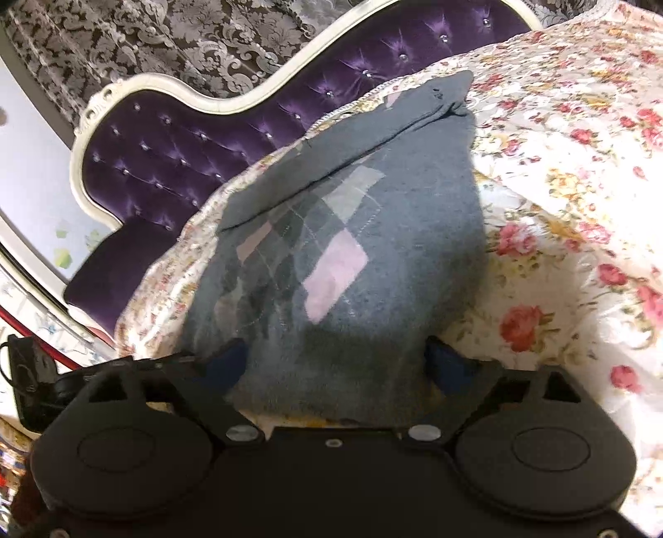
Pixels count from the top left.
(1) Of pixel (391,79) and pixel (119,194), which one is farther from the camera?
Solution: Pixel (119,194), by depth.
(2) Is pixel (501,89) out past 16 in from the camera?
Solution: No
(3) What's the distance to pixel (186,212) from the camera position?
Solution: Estimated at 31.1 in.
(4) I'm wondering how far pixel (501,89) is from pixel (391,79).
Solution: Just about 12.3 in.
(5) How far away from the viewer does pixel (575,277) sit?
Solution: I'd say 4.1 in.
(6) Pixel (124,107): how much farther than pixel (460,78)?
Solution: It's 12.1 in deeper.
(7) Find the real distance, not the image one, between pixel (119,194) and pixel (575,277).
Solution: roughly 37.8 in
